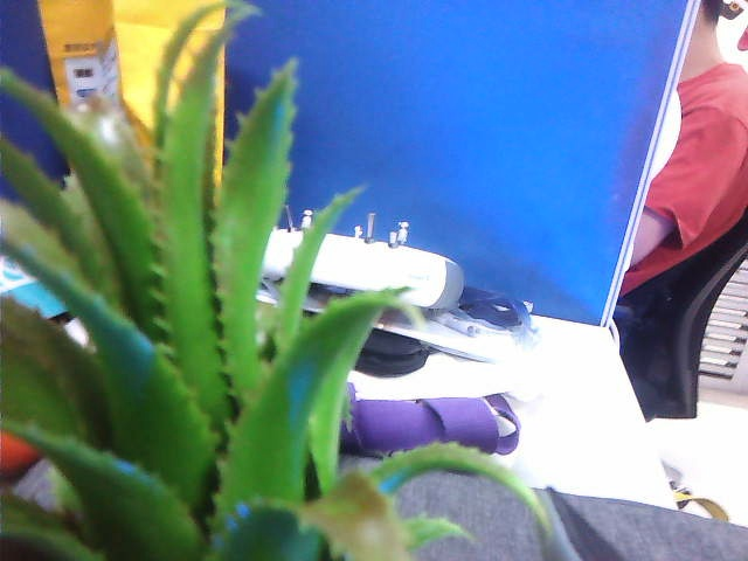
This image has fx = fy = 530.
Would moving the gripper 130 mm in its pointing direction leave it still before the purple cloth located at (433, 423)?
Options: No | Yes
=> Yes
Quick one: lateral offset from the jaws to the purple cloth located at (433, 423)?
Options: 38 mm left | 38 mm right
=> 38 mm right
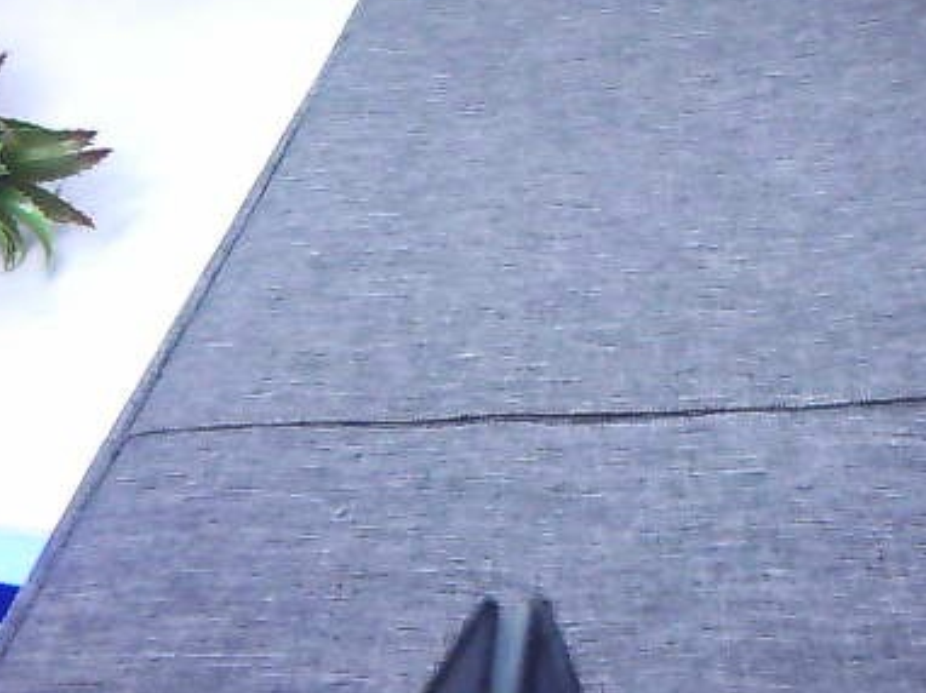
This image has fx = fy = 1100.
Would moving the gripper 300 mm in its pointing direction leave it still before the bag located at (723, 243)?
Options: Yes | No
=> No
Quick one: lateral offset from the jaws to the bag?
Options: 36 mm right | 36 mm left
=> 36 mm right
